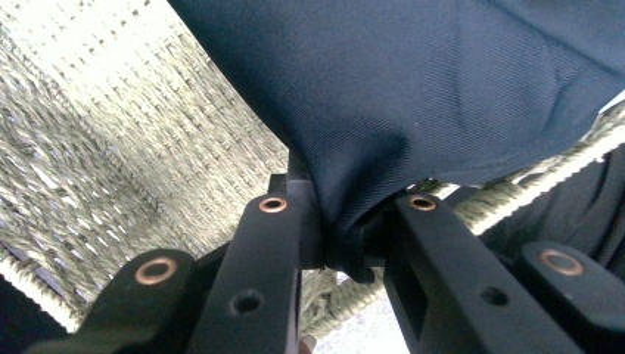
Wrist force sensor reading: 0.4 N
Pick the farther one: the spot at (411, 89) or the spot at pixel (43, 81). the spot at pixel (43, 81)
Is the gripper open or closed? Closed on the fabric
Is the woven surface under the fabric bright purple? No, the woven surface is a pale beige or straw colour.
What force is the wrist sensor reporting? The wrist sensor is reporting a force of 0.4 N.
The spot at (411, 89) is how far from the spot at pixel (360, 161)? 2 centimetres
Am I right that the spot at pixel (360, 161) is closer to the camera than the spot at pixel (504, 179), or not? yes
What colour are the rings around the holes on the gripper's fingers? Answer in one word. Copper
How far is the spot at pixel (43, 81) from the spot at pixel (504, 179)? 27 centimetres
